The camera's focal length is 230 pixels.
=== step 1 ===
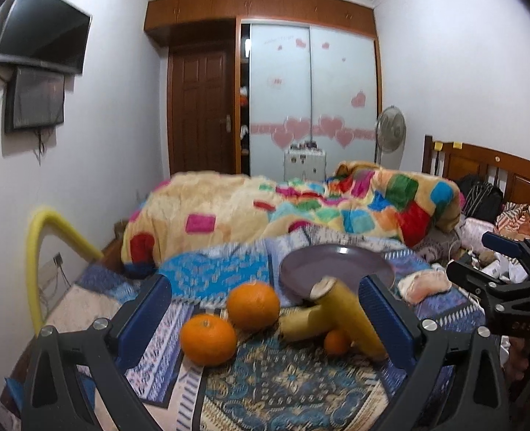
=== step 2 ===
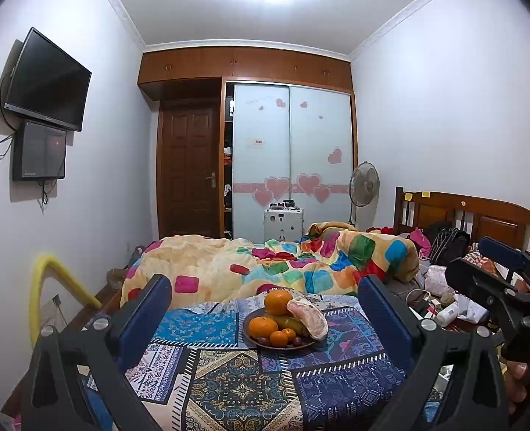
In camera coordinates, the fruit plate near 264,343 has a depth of 15.8 inches.
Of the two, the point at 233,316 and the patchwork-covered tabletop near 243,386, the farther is the point at 233,316.
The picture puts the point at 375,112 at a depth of 77.5 inches.
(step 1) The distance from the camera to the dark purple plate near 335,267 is 15.0 inches.
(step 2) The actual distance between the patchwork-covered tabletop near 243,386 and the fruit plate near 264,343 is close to 4.4 inches.
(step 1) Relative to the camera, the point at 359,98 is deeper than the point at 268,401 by 72.4 inches.
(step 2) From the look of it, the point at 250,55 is 82.3 inches from the camera.
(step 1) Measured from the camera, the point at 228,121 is 99.9 inches away.
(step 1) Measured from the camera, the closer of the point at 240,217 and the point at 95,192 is the point at 240,217.
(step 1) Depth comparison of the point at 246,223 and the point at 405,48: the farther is the point at 405,48.
